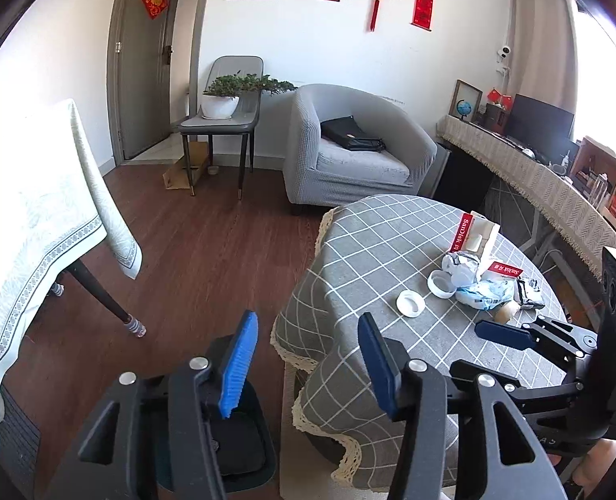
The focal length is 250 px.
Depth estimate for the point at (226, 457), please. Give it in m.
0.44 metres.
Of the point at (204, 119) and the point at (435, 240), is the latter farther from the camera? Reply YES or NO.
NO.
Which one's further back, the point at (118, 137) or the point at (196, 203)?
The point at (118, 137).
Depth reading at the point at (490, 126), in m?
1.26 metres.
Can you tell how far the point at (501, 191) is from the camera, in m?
1.35 metres.
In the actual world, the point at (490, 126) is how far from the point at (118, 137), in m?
2.97 metres.
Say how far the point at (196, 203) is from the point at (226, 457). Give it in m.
1.24 metres.
